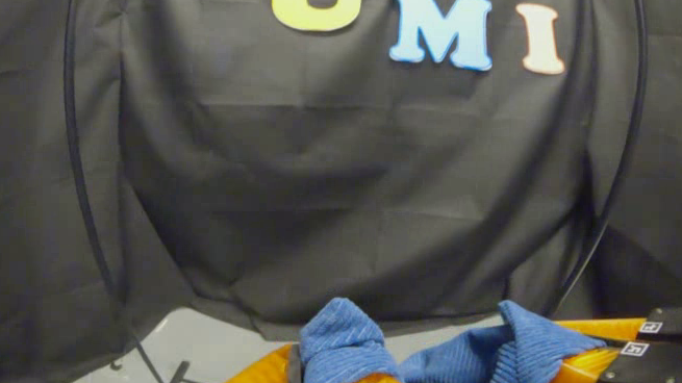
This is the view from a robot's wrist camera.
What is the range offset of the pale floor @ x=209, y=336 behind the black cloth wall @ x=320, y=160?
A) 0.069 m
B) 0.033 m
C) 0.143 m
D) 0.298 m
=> C
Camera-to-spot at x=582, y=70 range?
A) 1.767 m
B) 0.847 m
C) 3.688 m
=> B
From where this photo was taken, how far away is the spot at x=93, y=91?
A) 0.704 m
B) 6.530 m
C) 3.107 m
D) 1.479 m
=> A
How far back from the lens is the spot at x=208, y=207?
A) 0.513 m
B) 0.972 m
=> B
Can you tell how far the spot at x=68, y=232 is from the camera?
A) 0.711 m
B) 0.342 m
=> A
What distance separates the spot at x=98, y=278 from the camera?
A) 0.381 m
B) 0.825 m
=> B
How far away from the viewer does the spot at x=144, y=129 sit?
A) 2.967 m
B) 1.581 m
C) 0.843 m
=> C
